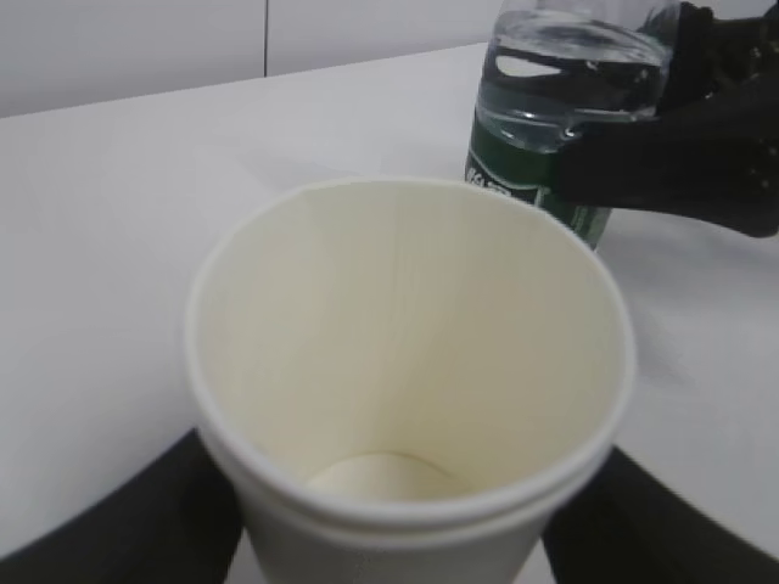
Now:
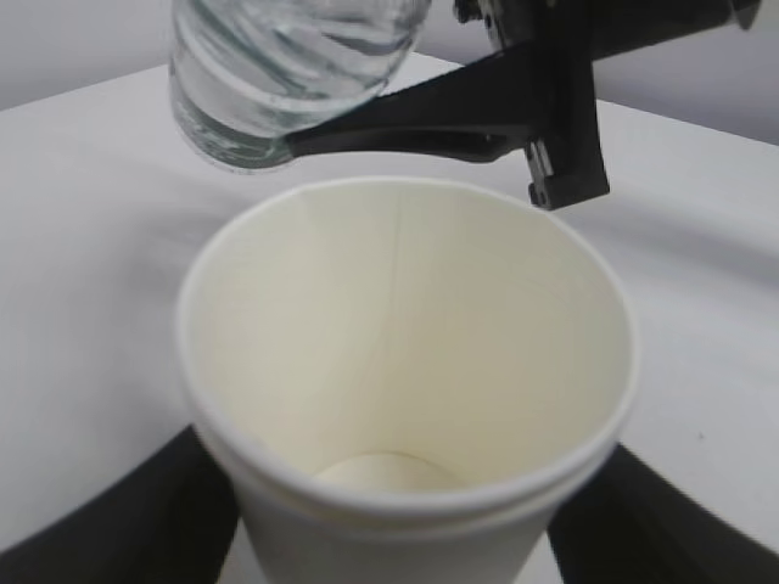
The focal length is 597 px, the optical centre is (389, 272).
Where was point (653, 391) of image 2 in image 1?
out of view
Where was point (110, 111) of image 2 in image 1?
[363, 86]
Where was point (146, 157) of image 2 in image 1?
[394, 126]
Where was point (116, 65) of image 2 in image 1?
[368, 50]
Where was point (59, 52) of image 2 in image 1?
[328, 33]
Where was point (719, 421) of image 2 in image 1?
out of view
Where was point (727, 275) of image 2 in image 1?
out of view
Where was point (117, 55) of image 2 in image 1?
[370, 41]
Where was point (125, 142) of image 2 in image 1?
[377, 112]
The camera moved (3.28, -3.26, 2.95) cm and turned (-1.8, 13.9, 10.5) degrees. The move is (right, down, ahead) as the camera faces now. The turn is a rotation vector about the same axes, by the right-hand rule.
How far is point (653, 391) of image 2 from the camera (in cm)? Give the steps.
Match in image 1: out of view, so can't triangulate
Depth by eye ≈ 24.2 cm
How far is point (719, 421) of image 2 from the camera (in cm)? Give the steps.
Match in image 1: out of view, so can't triangulate
Depth by eye ≈ 23.2 cm
